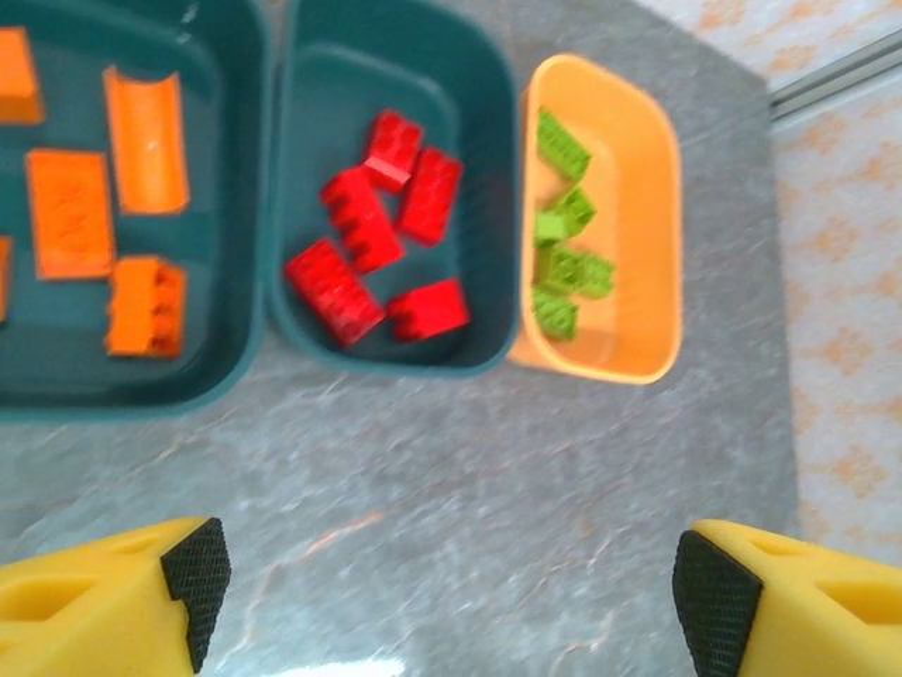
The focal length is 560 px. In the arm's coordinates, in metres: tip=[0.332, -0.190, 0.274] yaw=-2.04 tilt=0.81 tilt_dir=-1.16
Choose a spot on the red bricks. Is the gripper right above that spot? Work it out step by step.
Red bricks: at (360, 217)
Spot straight below the gripper: (197, 460)
Error right in the image ≈ 0.083 m
Error up in the image ≈ 0.148 m
Image right, in the arm's axes = (cos(yaw), sin(yaw)) = (cos(-2.04), sin(-2.04)) = (-0.452, -0.892)
Image up, in the arm's axes = (-sin(yaw), cos(yaw)) = (0.892, -0.452)
Move = error right × image right + error up × image up = 0.083 × (-0.452, -0.892) + 0.148 × (0.892, -0.452) = (0.095, -0.141) m
New position = tip + move = (0.332, -0.190) + (0.095, -0.141) = (0.427, -0.331) m
Length of the move = √(0.095² + (-0.141)²) = 0.170 m
Lined up (within 0.02 m)? 0.170 ≥ 0.02, so no
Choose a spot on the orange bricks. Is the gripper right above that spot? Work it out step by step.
Orange bricks: at (71, 212)
Spot straight below the gripper: (197, 460)
Error right in the image ≈ -0.070 m
Error up in the image ≈ 0.128 m
Image right, in the arm's axes = (cos(yaw), sin(yaw)) = (cos(-2.04), sin(-2.04)) = (-0.452, -0.892)
Image up, in the arm's axes = (-sin(yaw), cos(yaw)) = (0.892, -0.452)
Move = error right × image right + error up × image up = -0.070 × (-0.452, -0.892) + 0.128 × (0.892, -0.452) = (0.146, 0.005) m
New position = tip + move = (0.332, -0.190) + (0.146, 0.005) = (0.478, -0.185) m
Length of the move = √(0.146² + 0.005²) = 0.146 m
Lined up (within 0.02 m)? 0.146 ≥ 0.02, so no
